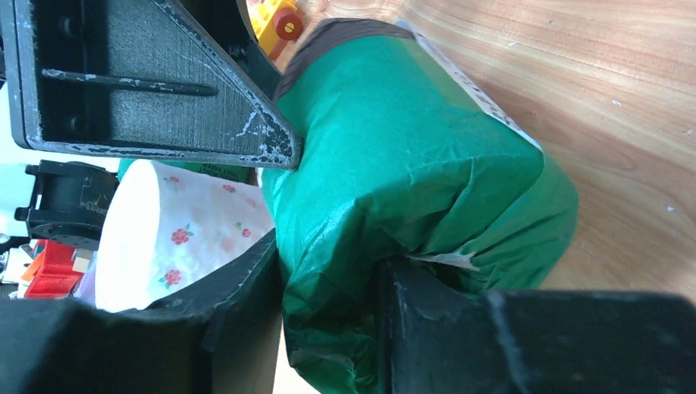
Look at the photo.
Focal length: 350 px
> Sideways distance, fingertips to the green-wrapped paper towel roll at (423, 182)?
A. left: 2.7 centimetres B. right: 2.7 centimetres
B
